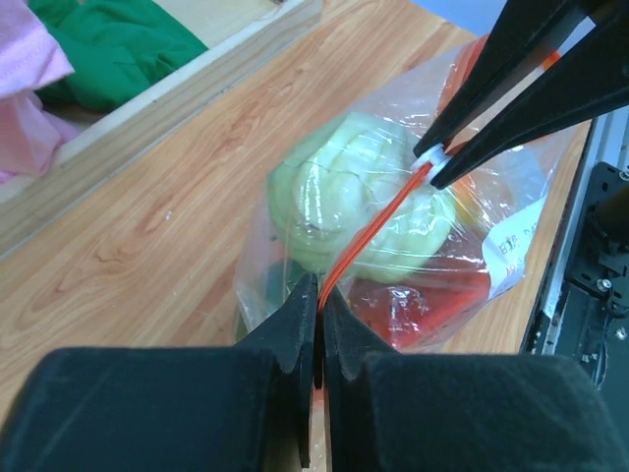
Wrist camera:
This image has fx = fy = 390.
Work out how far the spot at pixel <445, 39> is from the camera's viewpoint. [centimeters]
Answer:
about 57.8 centimeters
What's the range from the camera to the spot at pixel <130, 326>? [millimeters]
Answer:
about 316 millimeters
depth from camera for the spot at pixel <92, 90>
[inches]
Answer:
about 14.1 inches
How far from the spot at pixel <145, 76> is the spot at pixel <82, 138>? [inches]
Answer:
about 4.4 inches
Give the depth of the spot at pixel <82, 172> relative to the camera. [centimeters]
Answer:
about 34.1 centimeters
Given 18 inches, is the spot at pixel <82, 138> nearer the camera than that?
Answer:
yes
